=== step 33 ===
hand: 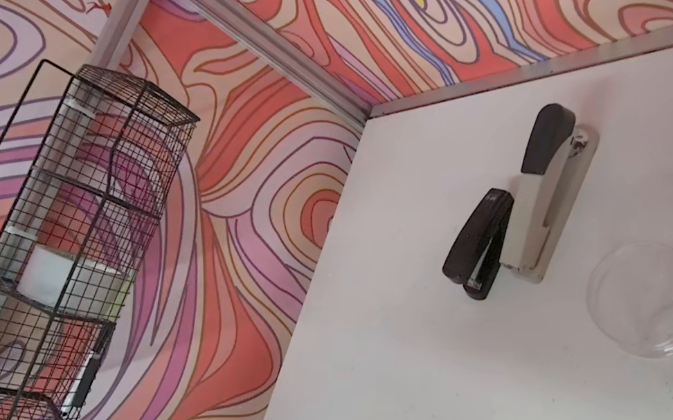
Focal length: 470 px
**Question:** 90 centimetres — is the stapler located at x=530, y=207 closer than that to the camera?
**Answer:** Yes.

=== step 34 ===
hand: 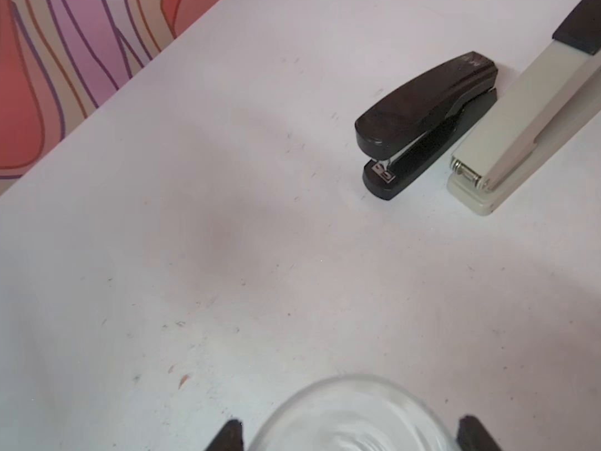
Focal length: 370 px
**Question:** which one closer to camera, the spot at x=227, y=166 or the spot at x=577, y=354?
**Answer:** The spot at x=577, y=354.

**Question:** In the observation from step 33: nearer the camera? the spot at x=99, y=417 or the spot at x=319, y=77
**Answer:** The spot at x=99, y=417.

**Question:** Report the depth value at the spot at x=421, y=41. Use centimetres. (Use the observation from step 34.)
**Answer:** 30.2 centimetres.

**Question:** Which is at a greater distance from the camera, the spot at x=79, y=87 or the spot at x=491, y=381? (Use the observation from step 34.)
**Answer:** The spot at x=79, y=87.

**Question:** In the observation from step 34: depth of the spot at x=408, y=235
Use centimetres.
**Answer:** 22.4 centimetres.

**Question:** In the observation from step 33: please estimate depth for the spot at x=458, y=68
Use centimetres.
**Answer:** 64.0 centimetres.

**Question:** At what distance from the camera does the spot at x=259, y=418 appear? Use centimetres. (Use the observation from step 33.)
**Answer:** 76.7 centimetres.

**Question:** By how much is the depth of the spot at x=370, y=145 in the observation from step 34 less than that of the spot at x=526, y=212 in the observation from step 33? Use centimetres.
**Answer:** 20.5 centimetres.

